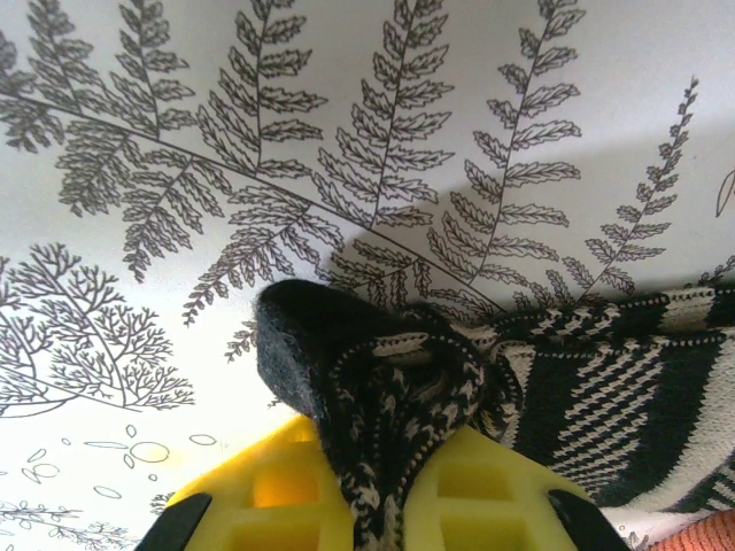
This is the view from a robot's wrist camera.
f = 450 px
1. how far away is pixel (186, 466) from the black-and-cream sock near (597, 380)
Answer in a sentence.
A straight line from the black-and-cream sock near (597, 380) to pixel (186, 466) would be 0.104 meters long.
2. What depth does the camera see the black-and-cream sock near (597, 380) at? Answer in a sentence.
Measured from the camera, the black-and-cream sock near (597, 380) is 0.099 meters away.
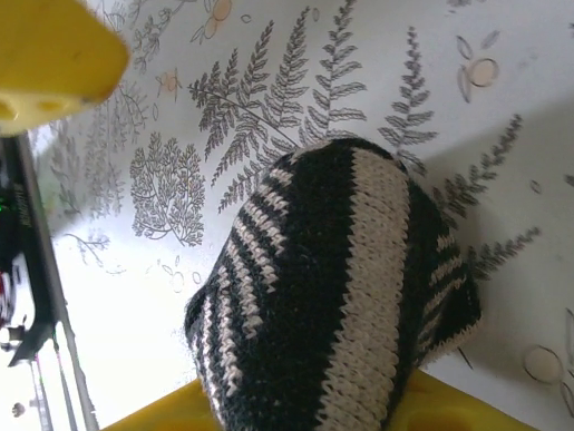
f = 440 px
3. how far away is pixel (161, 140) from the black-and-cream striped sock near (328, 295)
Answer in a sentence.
A straight line from the black-and-cream striped sock near (328, 295) to pixel (161, 140) would be 0.174 meters long.
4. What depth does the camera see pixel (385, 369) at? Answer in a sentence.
Measured from the camera, pixel (385, 369) is 0.060 meters away.
